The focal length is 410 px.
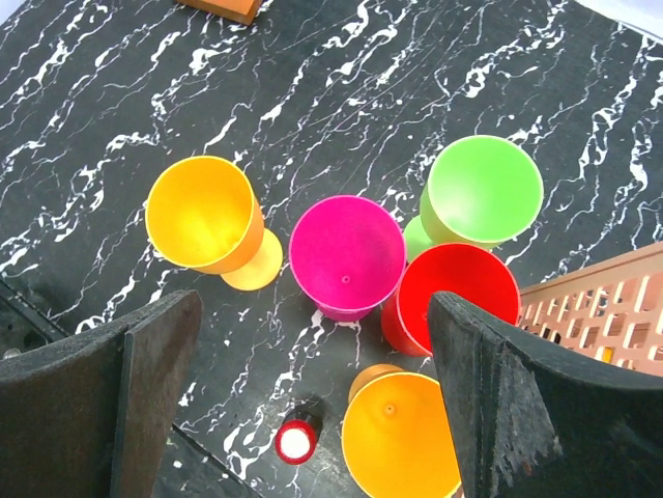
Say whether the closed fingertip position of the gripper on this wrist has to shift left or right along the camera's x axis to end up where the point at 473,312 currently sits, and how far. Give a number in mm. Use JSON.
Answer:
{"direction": "right", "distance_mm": 49}

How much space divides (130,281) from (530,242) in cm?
45.0

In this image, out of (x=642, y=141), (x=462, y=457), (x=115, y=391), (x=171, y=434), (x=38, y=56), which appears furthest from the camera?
(x=38, y=56)

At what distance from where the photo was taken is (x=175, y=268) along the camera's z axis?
0.456 metres

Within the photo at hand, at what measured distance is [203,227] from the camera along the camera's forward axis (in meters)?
0.364

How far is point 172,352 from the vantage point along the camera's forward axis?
0.129m

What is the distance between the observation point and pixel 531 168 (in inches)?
11.66

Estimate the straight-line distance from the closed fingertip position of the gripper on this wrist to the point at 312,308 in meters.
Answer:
0.296

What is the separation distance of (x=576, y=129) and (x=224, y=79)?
0.434 metres

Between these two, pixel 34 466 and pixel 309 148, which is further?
pixel 309 148

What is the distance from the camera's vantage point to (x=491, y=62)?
1.655 ft

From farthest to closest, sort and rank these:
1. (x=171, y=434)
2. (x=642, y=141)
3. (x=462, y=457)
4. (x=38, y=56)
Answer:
(x=38, y=56)
(x=642, y=141)
(x=171, y=434)
(x=462, y=457)

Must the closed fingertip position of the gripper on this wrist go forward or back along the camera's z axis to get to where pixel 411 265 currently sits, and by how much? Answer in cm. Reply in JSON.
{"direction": "forward", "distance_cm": 14.1}

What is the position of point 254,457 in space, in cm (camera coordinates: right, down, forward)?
(-7.9, 20.6, 40.9)

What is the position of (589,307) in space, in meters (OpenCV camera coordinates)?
(0.165, 0.035, 0.259)

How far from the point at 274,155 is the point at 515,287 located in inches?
12.51

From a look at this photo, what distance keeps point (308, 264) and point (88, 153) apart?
34.9 centimetres

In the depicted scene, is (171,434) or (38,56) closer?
(171,434)

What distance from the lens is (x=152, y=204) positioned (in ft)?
0.985

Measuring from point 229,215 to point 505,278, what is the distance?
0.240m

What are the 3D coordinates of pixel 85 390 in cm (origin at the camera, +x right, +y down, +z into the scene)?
(-4.9, 2.7, 8.0)

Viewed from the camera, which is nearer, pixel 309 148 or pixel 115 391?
pixel 115 391

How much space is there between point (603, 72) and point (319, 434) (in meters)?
0.539

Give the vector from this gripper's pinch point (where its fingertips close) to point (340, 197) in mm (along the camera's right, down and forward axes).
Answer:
(14, -57, 146)

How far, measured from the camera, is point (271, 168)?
48.0 cm

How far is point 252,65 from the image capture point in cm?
51.2

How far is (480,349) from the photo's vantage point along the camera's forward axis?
0.338ft
